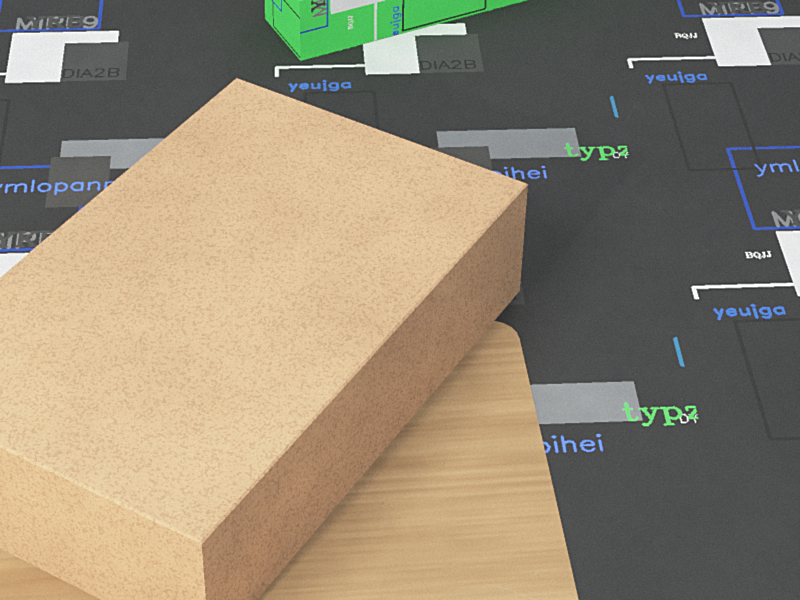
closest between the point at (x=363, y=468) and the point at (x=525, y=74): The point at (x=363, y=468)
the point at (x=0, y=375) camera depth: 68 cm
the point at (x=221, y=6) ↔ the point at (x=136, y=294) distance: 30 cm
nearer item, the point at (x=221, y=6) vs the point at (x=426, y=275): The point at (x=426, y=275)
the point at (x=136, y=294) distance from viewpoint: 71 cm
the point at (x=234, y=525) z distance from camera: 64 cm
